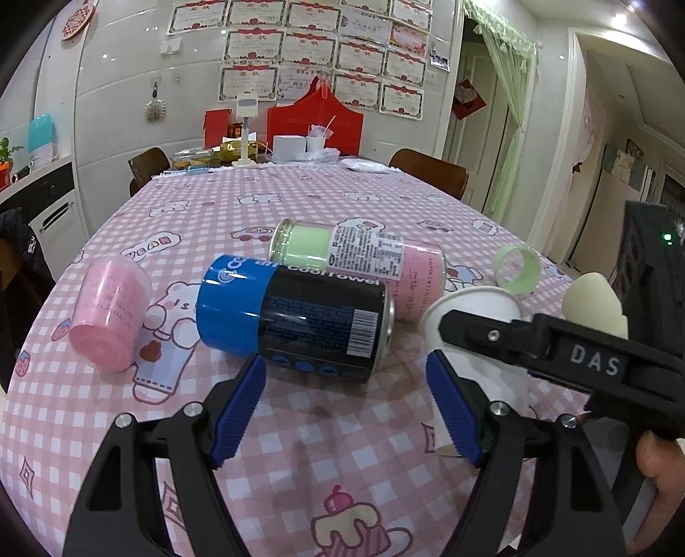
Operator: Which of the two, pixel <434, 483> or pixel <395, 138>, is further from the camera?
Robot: Of the two, pixel <434, 483> and pixel <395, 138>, the farther is pixel <395, 138>.
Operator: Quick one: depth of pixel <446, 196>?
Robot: Pixel <446, 196> appears at a camera distance of 26.1 in.
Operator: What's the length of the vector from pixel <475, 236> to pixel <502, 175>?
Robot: A string stretched from pixel <475, 236> to pixel <502, 175> would measure 74.5 in.
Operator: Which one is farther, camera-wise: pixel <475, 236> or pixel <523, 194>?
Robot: Out of pixel <475, 236> and pixel <523, 194>, the one further from the camera is pixel <523, 194>.
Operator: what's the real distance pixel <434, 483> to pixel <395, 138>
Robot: From pixel <434, 483> to pixel <395, 138> it is 60.8 in.
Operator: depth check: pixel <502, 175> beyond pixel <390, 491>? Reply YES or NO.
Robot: YES
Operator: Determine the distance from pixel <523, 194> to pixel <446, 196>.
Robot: The distance of pixel <523, 194> from pixel <446, 196> is about 68.0 in.
